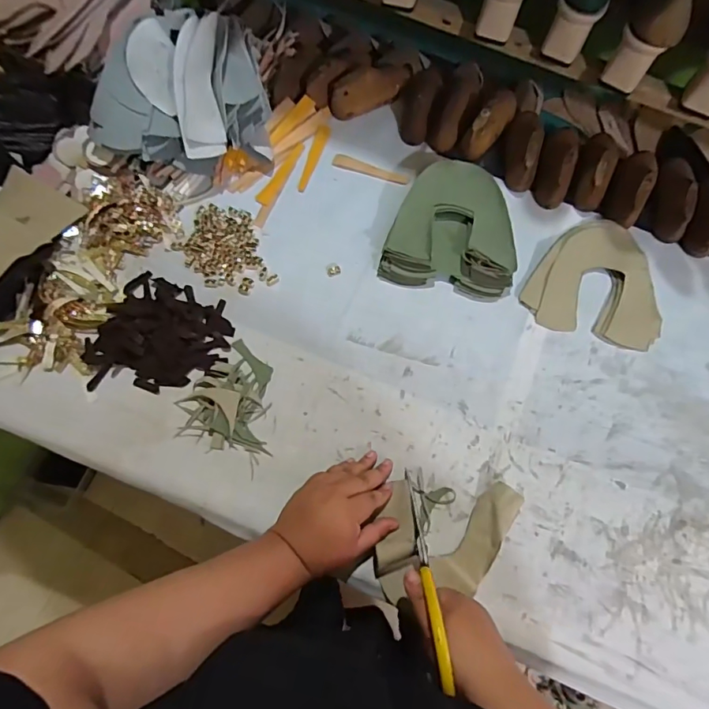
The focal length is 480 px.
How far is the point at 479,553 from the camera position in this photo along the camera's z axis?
1.705ft

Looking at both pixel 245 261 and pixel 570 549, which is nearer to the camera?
pixel 570 549

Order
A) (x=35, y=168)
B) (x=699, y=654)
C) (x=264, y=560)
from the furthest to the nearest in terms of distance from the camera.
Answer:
(x=35, y=168)
(x=699, y=654)
(x=264, y=560)

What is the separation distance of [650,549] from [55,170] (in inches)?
35.06

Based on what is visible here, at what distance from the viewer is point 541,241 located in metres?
0.664

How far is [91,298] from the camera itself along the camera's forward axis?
0.605 meters

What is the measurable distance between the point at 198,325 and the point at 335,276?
18.8 centimetres

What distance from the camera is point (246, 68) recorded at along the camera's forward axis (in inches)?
24.33

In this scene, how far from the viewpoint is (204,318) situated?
23.80 inches

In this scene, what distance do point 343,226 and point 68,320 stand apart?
37.5 cm

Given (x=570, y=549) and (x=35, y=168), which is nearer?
(x=570, y=549)

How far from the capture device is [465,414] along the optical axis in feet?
1.908

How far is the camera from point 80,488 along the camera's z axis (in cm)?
125.7

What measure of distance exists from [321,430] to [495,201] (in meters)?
0.379

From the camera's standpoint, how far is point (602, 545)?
0.535 meters

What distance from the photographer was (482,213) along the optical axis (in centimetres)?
63.3

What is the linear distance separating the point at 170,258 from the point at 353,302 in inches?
9.97

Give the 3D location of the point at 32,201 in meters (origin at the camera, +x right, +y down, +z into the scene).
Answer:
(-0.439, -0.208, 0.650)

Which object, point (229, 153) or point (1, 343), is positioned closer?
point (1, 343)

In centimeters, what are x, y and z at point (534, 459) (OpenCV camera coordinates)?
(21.4, 12.4, 56.6)

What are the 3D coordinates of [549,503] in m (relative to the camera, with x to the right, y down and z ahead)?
(0.224, 0.171, 0.548)

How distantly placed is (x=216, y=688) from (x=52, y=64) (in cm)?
72.1

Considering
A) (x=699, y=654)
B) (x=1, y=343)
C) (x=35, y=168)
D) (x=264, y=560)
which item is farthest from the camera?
(x=35, y=168)
